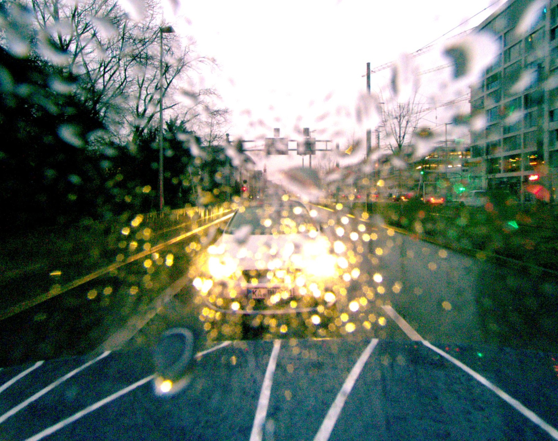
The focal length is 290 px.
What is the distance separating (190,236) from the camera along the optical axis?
11387 millimetres

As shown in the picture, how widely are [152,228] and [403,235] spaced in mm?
9029

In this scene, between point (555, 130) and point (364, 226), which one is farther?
point (555, 130)

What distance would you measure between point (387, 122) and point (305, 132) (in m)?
15.9

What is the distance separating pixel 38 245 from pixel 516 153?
62.0 metres

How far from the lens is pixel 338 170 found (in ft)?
92.7

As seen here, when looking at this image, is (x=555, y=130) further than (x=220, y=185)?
Yes

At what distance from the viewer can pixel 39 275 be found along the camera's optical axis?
5.57 metres

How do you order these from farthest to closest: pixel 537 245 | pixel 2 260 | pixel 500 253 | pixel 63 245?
pixel 537 245
pixel 500 253
pixel 63 245
pixel 2 260

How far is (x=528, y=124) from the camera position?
44498 mm

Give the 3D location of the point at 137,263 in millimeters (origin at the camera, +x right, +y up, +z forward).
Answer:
(-3592, -1078, 7391)

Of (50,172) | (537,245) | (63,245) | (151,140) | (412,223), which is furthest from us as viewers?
(151,140)

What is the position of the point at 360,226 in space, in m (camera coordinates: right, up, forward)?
(3.90, -0.25, 13.68)

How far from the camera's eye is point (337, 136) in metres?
27.9

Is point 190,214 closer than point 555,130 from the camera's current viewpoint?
Yes

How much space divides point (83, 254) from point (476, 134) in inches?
2733

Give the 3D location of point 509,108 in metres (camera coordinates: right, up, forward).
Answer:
(40.30, 19.65, 48.26)

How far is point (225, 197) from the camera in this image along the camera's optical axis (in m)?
33.1

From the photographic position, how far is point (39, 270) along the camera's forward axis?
18.2ft

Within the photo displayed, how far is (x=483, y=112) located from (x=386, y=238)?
201 feet

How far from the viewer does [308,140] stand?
28023 millimetres

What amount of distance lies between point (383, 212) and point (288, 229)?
1740cm

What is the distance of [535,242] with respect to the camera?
8336 mm
